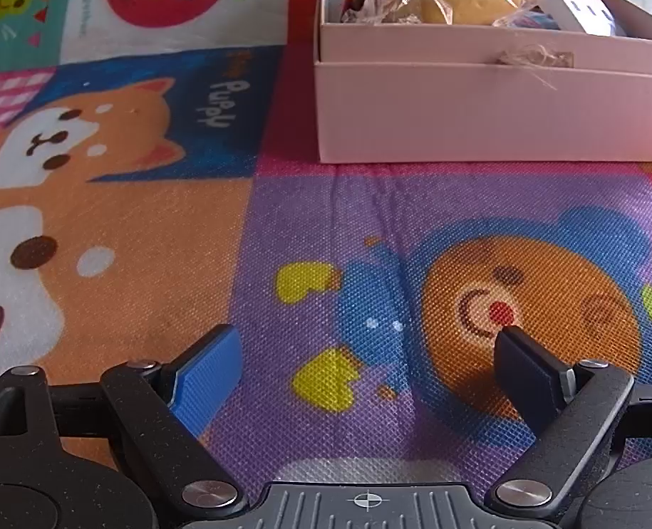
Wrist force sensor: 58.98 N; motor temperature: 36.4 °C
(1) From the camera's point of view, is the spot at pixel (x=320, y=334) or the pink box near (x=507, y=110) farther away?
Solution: The pink box near (x=507, y=110).
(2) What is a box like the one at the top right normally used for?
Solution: Storing or carrying things
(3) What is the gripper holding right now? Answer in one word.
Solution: Nothing
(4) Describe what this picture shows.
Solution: An open two-fingered gripper is above a colourful sheet printed with cartoon animals, with a pale pink box of items at the top right.
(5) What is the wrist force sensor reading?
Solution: 58.98 N
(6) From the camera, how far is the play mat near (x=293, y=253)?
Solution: 20.4 cm.
